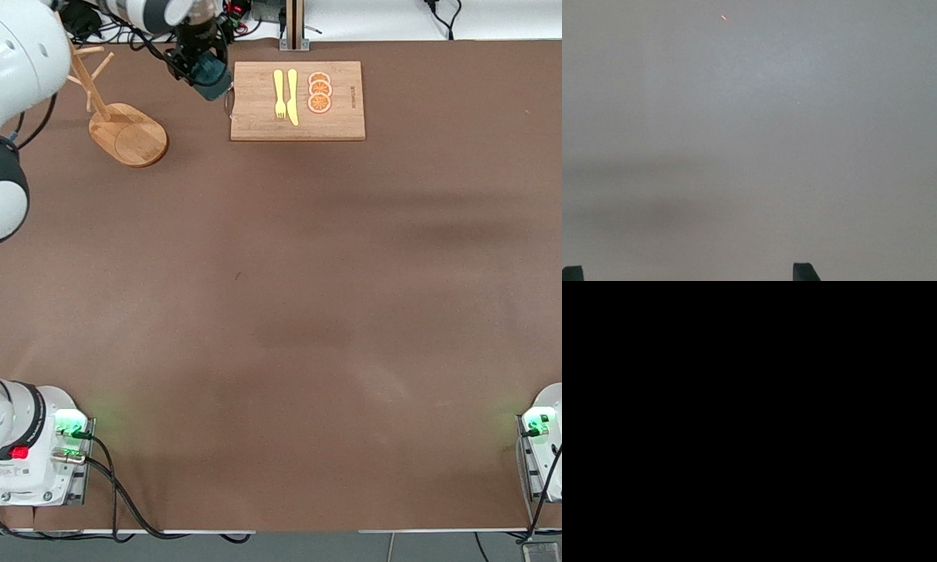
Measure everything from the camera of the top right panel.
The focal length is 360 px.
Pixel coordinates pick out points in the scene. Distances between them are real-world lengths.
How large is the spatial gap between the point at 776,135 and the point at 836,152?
0.110m

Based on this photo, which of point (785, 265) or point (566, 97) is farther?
point (785, 265)

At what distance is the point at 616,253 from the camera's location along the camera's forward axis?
2.036 feet

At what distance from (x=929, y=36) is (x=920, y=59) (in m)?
0.041

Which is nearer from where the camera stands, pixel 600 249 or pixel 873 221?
pixel 600 249

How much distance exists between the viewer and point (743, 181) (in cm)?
63.2

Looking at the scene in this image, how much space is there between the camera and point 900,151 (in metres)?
0.656

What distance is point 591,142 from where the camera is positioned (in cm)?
59.6

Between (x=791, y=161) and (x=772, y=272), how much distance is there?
208 mm

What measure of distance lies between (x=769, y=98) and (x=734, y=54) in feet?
0.319

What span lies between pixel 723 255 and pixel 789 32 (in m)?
0.411

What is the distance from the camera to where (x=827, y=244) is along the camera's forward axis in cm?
66.0

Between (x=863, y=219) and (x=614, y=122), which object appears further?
(x=863, y=219)

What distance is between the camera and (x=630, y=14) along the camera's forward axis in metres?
0.581

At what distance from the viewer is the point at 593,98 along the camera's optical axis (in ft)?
1.932

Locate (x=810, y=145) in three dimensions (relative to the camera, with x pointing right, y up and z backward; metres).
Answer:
(0.106, -0.008, -0.638)

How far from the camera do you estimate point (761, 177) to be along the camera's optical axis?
63.4 centimetres

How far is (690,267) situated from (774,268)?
0.500 feet

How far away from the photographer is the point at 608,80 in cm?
58.9

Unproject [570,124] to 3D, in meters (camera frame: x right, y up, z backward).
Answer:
(-0.311, 0.029, -0.589)

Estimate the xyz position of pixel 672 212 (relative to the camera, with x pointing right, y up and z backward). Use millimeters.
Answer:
(-138, -130, -624)
